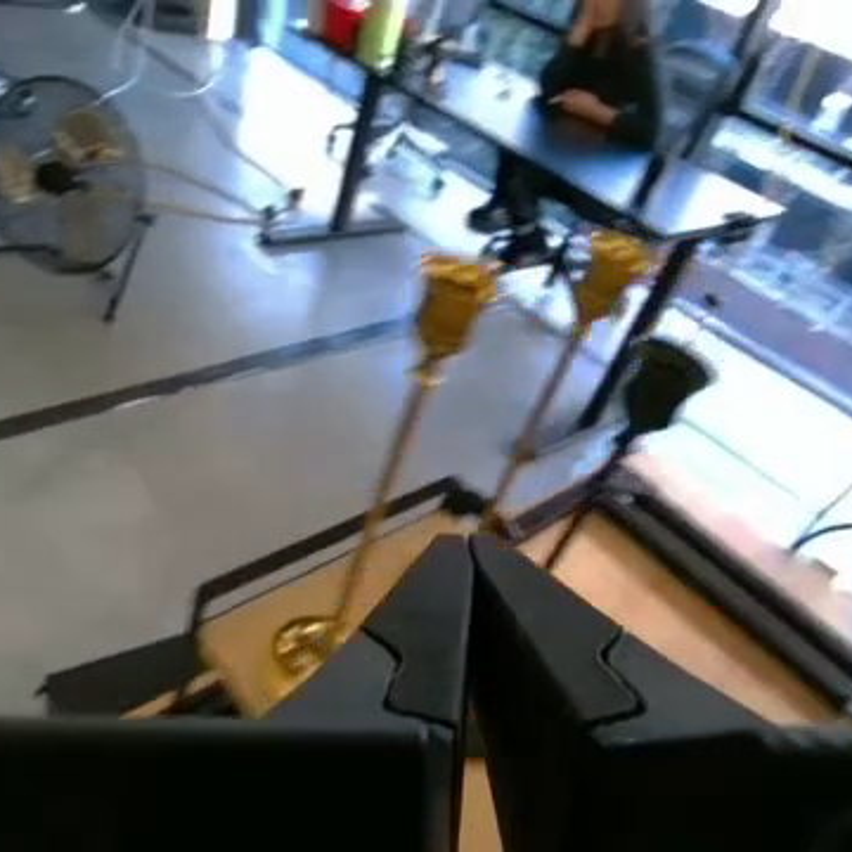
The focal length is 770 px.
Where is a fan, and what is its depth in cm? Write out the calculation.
Position in the image: (60, 176)
Opposite edges: (28, 260), (104, 102)
Apparent size = sqrt((104 - 28)**2 + (260 - 102)**2) = 175 px
True size ~ 52.9 cm
Distance from the camera = focal length * true size / apparent size = 770 * 52.9 / 175 = 232.8 cm
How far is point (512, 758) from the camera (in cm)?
7.7
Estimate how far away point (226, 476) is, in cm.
191.9
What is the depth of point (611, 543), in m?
0.796
